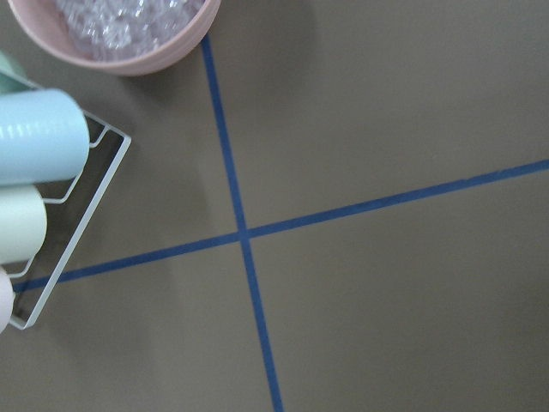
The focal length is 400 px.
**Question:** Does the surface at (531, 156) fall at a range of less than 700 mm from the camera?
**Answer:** yes

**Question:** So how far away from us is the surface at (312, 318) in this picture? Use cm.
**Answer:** ~40.8 cm

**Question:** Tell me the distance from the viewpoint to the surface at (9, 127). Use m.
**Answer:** ~0.295 m

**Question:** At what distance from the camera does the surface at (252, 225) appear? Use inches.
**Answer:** ~16.3 in

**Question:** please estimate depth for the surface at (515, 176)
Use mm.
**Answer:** ~401 mm

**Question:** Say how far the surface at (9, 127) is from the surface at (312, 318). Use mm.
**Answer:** ~313 mm

